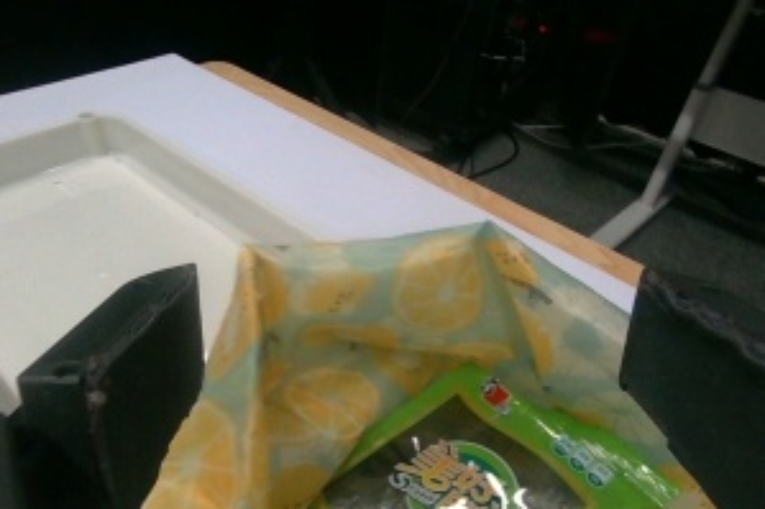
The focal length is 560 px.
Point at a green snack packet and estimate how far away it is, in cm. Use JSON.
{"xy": [484, 489], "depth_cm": 25.0}
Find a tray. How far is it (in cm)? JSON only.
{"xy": [8, 231], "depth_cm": 41.2}
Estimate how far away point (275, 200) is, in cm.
46.4
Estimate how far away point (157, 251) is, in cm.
40.6
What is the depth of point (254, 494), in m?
0.171
